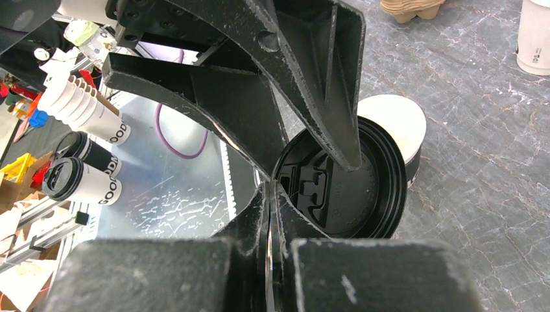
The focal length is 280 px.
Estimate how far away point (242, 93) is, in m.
0.179
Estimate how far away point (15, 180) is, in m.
2.523
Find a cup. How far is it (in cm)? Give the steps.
Position in the image: (75, 182)
Opposite edges: (80, 201), (84, 162)
Size in pixels = sqrt((84 - 80)^2 + (201 - 162)^2) = 39 px
True size ≈ 7.7 cm
Distance from the camera = focal length * true size / size in pixels = 280 * 7.7 / 39 = 55.3 cm
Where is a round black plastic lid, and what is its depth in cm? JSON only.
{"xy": [350, 201], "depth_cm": 17.2}
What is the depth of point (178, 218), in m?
0.514
